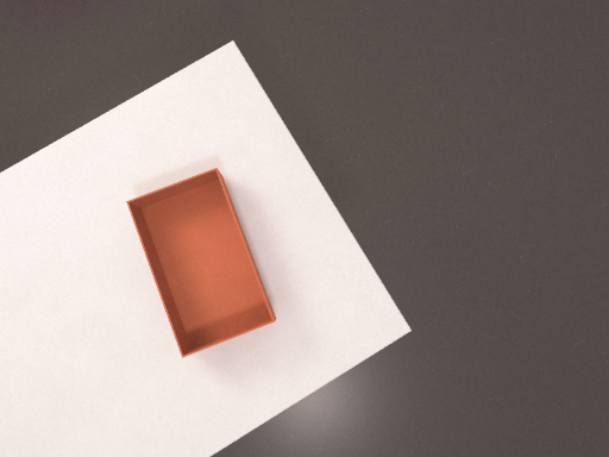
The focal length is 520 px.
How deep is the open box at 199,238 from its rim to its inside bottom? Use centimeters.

6

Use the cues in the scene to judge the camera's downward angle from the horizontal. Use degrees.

84

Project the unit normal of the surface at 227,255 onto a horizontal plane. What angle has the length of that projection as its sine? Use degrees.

0

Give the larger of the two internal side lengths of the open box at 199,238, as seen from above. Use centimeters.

24

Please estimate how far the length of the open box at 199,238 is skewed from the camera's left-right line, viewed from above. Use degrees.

69

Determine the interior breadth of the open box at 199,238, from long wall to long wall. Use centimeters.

14

